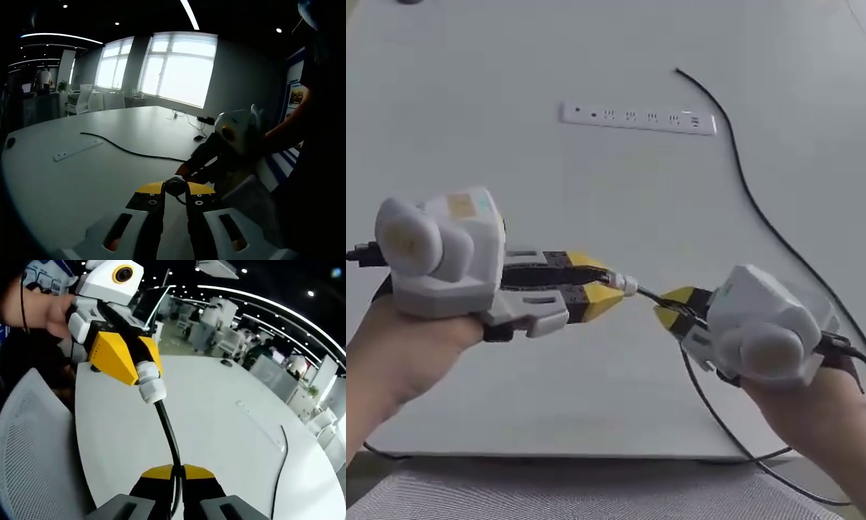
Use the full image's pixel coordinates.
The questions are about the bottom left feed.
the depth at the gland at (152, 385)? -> 9 cm
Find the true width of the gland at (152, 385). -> 2 cm
